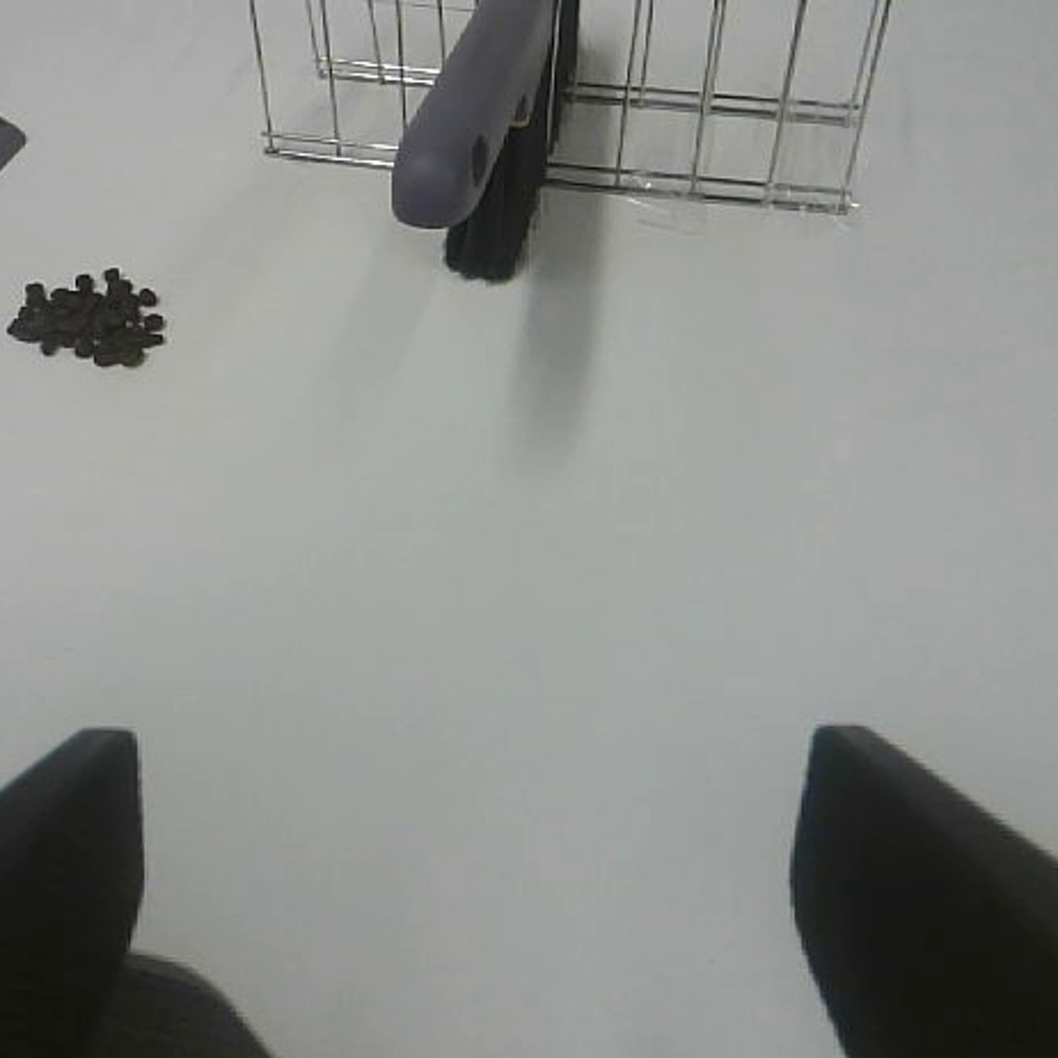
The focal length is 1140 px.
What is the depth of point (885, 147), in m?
0.599
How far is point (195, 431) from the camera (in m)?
0.480
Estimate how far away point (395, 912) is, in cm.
35.0
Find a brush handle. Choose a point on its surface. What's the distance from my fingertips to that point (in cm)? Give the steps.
Where the fingertips would meet: pixel (469, 807), depth ≈ 12.0 cm
Brush handle: pixel (484, 90), depth ≈ 38.0 cm
Ahead = object depth − fingertip depth = 38.0 − 12.0 = 26.0 cm
Right of the fingertips ≈ 0.5 cm
Down from the fingertips ≈ -17.0 cm
Distance = √(ahead² + right² + down²) = √(26.0² + 0.5² + (-17.0)²) = 31.1 cm
